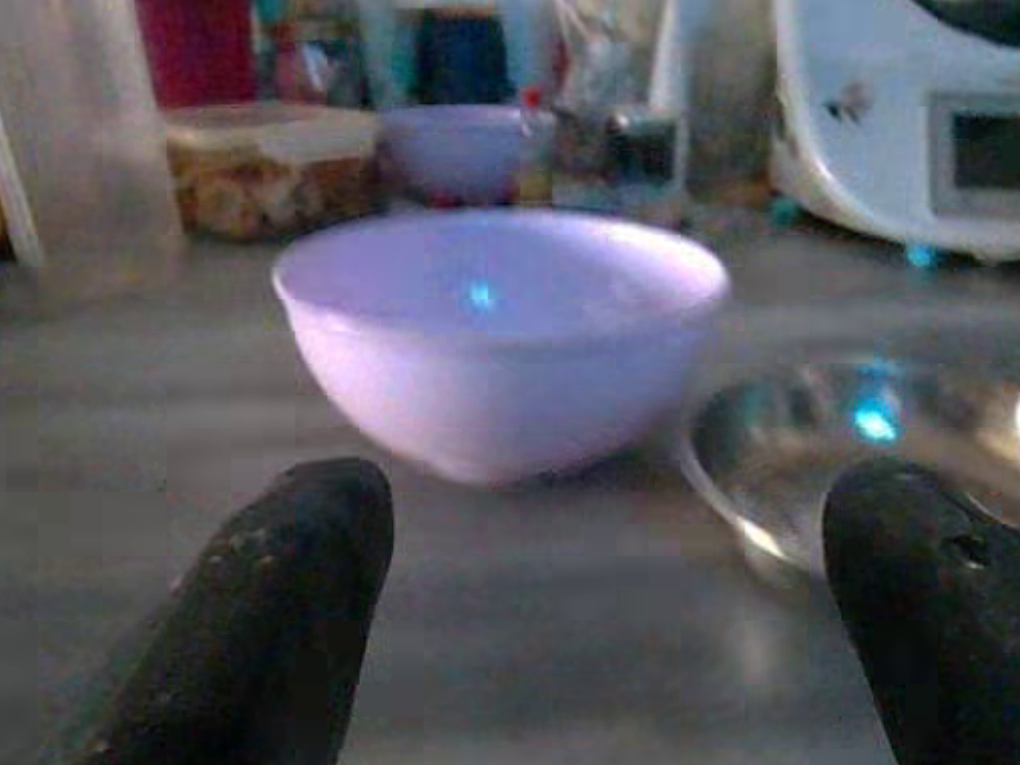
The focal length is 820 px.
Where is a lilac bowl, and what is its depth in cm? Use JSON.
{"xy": [504, 348], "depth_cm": 22.8}
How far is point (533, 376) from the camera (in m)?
0.234
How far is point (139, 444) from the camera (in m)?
0.319
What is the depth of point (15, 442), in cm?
31.9
